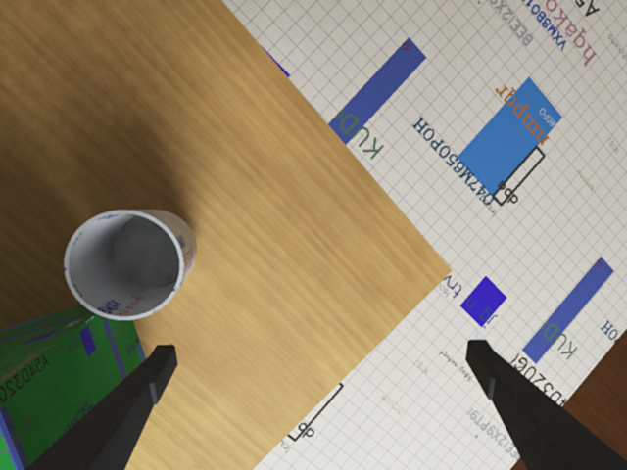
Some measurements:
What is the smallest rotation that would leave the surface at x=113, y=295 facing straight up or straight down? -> 89°.
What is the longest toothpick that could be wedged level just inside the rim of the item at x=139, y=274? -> 0.044 metres.
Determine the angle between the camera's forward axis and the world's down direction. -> 11°.
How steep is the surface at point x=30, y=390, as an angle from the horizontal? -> 90°.
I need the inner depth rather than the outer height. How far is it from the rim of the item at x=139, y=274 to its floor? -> 0.054 metres.
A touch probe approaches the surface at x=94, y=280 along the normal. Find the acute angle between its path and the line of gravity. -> 89°.
